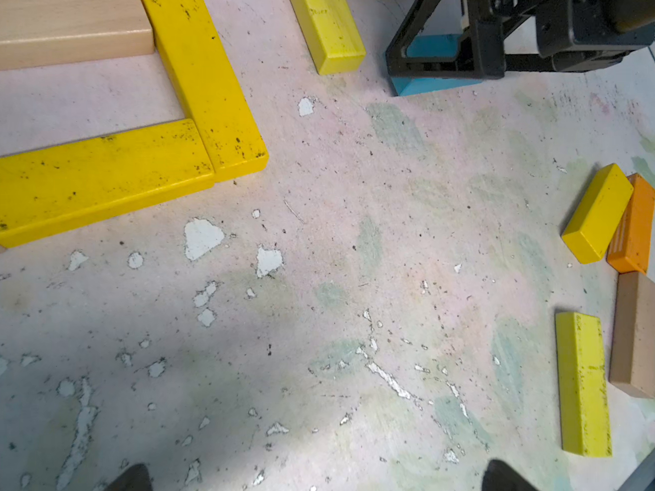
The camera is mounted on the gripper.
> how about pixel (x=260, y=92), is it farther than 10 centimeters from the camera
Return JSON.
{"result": true}
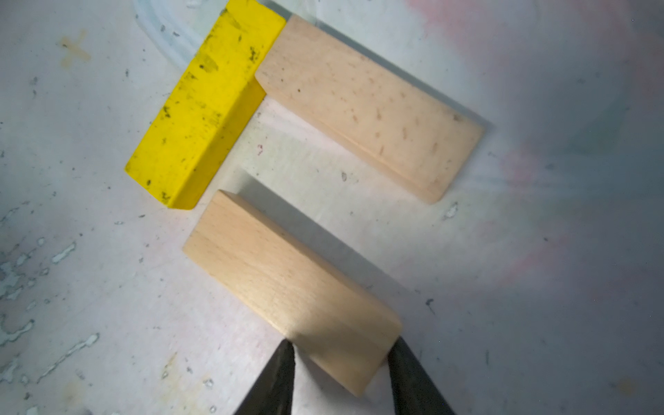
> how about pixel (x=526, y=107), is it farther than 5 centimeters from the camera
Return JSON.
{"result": true}
